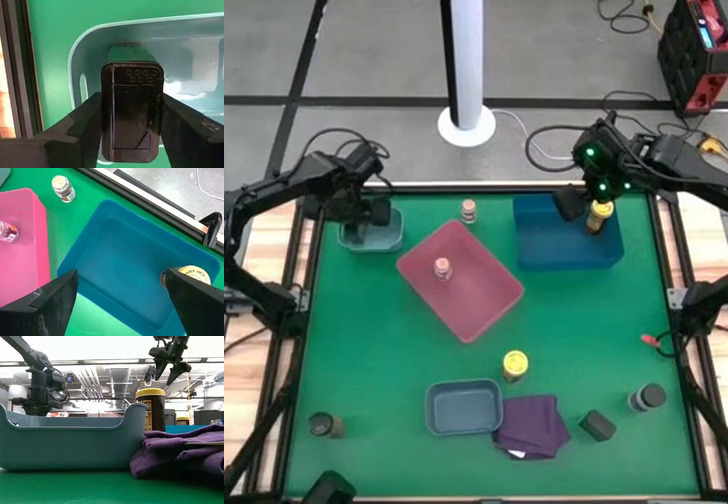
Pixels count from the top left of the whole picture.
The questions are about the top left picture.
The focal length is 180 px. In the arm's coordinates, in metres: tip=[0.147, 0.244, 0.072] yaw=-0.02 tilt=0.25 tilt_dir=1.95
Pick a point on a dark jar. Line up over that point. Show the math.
Dark jar: pixel (132, 108)
Where the gripper would land: (130, 99)
Gap right in the image ≈ 0.001 m
Gap up in the image ≈ 0.001 m
Image right, in the arm's axes = (cos(yaw), sin(yaw)) = (cos(-0.02), sin(-0.02)) = (1.000, -0.020)
Image up, in the arm's axes = (-sin(yaw), cos(yaw)) = (0.020, 1.000)
Move = gap right × image right + gap up × image up = 0.001 × (1.000, -0.020) + 0.001 × (0.020, 1.000) = (0.001, 0.001) m
Goal = tip + move = (0.147, 0.244) + (0.001, 0.001) = (0.148, 0.245) m
Length of the move = √(0.001² + 0.001²) = 0.001 m
Lined up already (within 0.02 m)? 0.001 < 0.02, so yes
